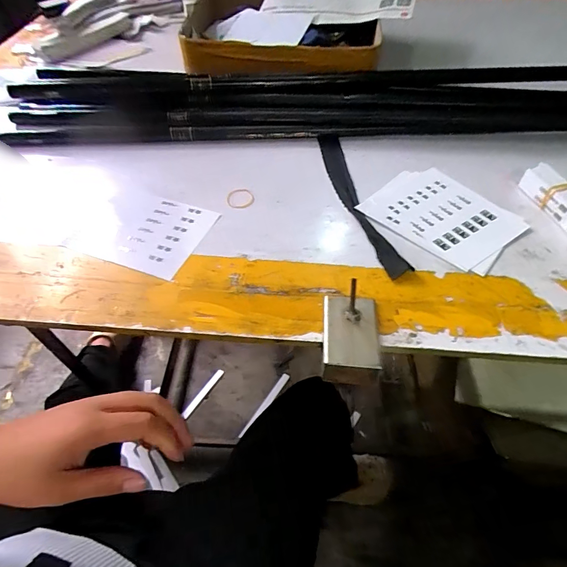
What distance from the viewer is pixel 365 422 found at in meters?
1.041

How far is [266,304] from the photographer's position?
41.9cm

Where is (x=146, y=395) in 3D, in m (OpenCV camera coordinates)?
(-0.111, 0.091, 0.304)

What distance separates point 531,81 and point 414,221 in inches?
16.95

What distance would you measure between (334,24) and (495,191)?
48.7cm

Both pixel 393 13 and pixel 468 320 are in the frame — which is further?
pixel 393 13

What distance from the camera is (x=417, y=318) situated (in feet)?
1.340

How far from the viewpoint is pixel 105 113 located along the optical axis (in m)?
0.654

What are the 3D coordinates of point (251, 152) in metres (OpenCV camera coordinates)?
(-0.052, -0.214, 0.609)

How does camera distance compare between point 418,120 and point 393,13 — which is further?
point 393,13

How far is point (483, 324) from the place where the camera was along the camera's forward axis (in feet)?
1.316

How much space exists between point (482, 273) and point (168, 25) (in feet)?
3.045

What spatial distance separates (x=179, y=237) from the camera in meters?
0.486

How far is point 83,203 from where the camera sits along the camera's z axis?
1.957 ft

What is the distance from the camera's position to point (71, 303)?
41.6 centimetres

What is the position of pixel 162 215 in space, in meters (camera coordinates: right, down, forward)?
(-0.166, -0.093, 0.512)

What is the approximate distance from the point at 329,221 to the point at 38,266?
0.366m

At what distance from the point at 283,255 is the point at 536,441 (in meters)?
0.829

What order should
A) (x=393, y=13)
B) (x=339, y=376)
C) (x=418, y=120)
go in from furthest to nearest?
(x=393, y=13), (x=418, y=120), (x=339, y=376)

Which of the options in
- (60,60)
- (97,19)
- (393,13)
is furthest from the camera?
(97,19)

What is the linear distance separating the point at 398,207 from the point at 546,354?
0.248 metres

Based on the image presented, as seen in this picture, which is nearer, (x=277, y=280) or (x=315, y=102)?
(x=277, y=280)

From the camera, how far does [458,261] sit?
17.88 inches
